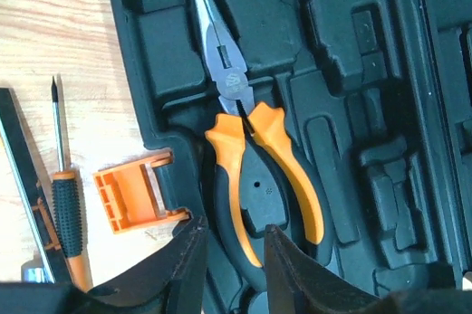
remaining TCP advance to the black-handled screwdriver?
[A] 9 millimeters
[B] 37 millimeters
[C] 15 millimeters
[D] 24 millimeters
-> [B] 37 millimeters
In image terms, is the black-handled screwdriver left of the end effector?
[A] Yes
[B] No
-> [A] Yes
